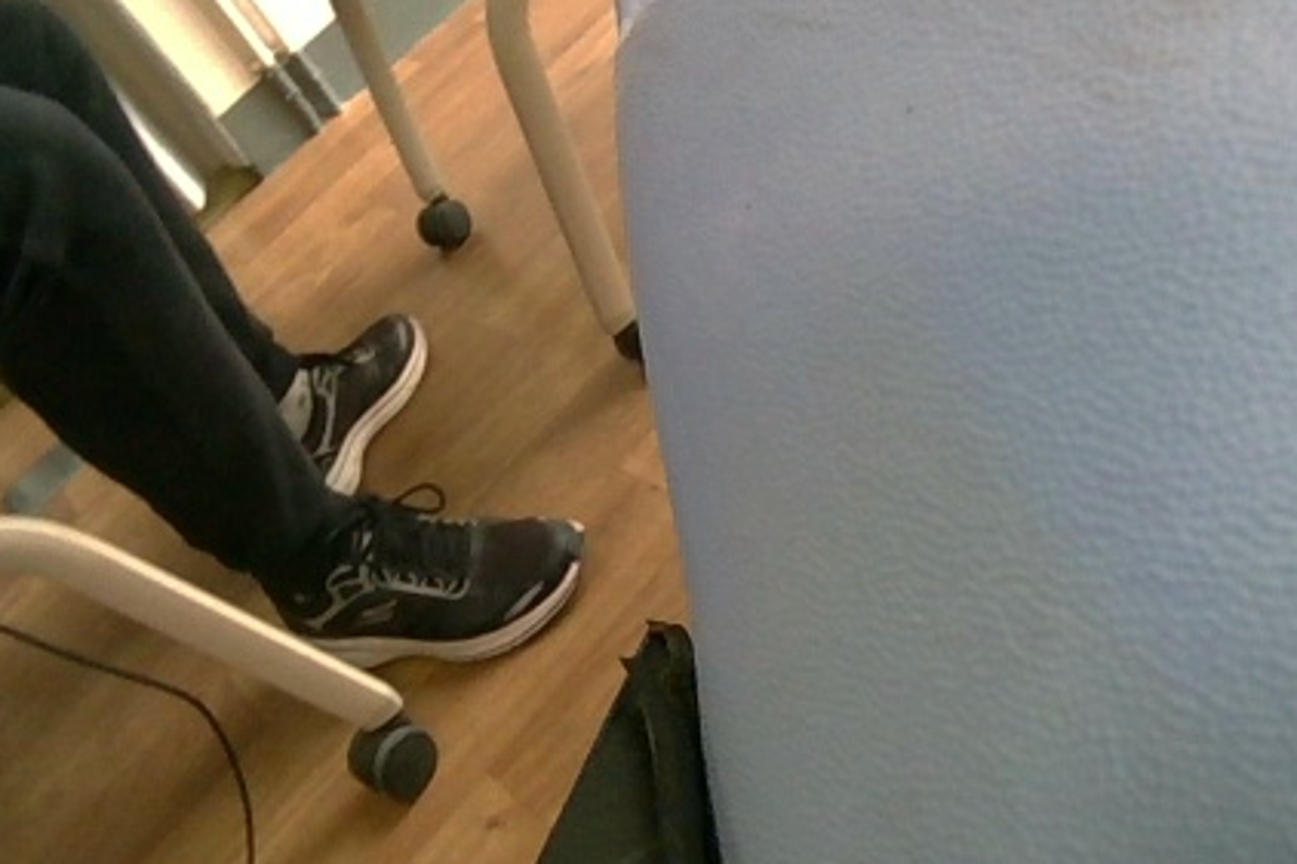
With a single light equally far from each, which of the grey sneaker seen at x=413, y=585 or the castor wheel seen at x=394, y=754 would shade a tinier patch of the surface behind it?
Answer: the castor wheel
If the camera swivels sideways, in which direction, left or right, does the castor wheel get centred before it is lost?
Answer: left
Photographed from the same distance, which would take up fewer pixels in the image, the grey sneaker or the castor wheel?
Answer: the castor wheel
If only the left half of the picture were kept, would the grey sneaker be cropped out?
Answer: no
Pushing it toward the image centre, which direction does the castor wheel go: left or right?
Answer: right
